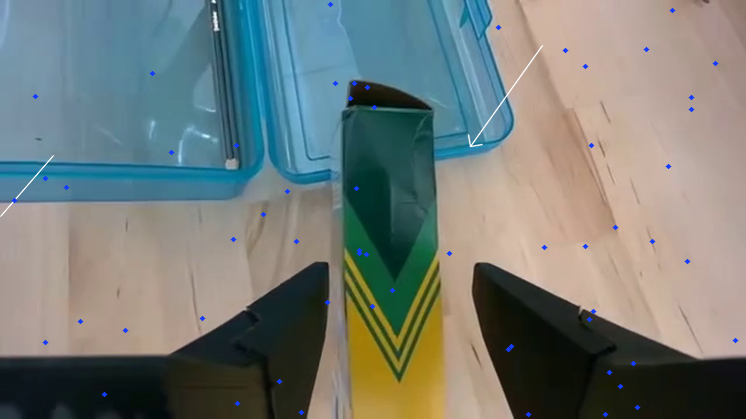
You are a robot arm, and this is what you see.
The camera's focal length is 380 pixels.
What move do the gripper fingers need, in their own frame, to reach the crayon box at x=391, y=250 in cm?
left 0.5; up 1.4; back 1.1
